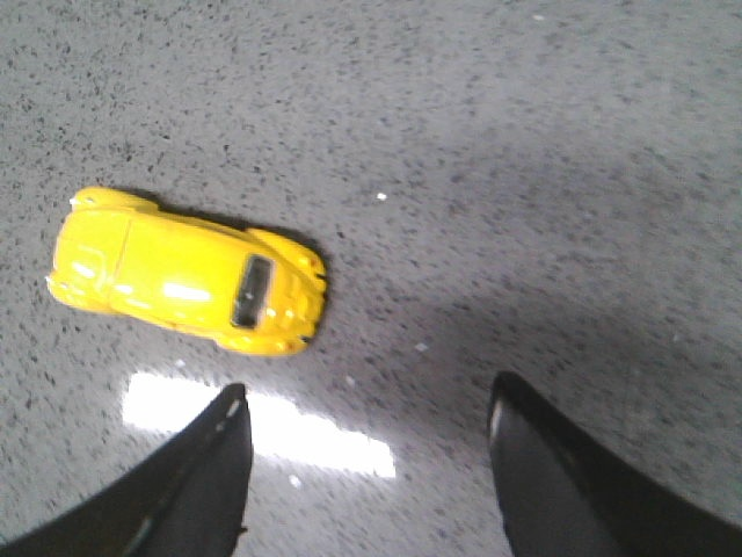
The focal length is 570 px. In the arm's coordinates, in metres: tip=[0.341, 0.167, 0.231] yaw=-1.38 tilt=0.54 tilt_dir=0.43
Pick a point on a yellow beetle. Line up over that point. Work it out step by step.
Yellow beetle: pixel (244, 289)
Going straight down, the gripper lands at: (420, 391)
Gap right in the image ≈ -0.059 m
Gap up in the image ≈ 0.038 m
Image right, in the arm's axes = (cos(yaw), sin(yaw)) = (cos(-1.38), sin(-1.38)) = (0.190, -0.982)
Image up, in the arm's axes = (-sin(yaw), cos(yaw)) = (0.982, 0.190)
Move = gap right × image right + gap up × image up = -0.059 × (0.190, -0.982) + 0.038 × (0.982, 0.190) = (0.026, 0.065) m
Goal = tip + move = (0.341, 0.167) + (0.026, 0.065) = (0.367, 0.232) m
Length of the move = √(0.026² + 0.065²) = 0.070 m
Already lined up (within 0.02 m)? 0.070 ≥ 0.02, so no
